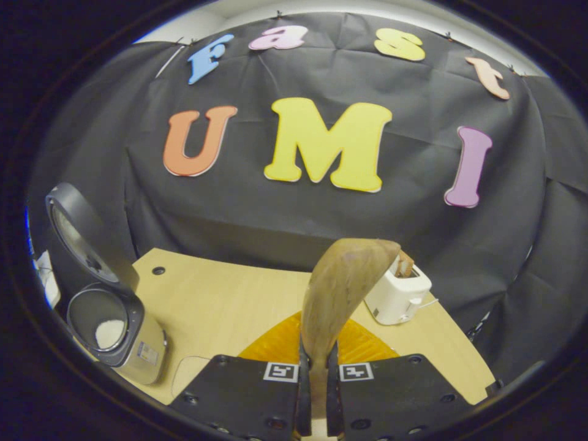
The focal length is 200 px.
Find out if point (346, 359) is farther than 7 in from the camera No.
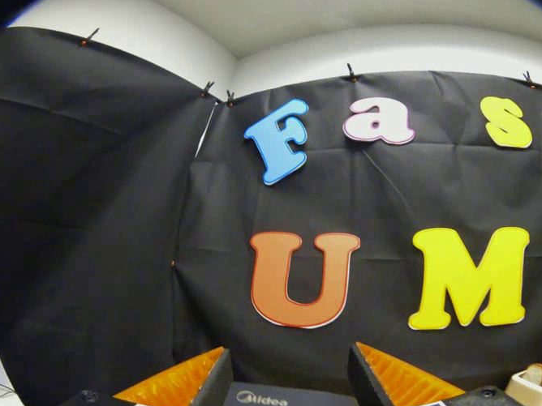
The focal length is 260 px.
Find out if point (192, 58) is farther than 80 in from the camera No.
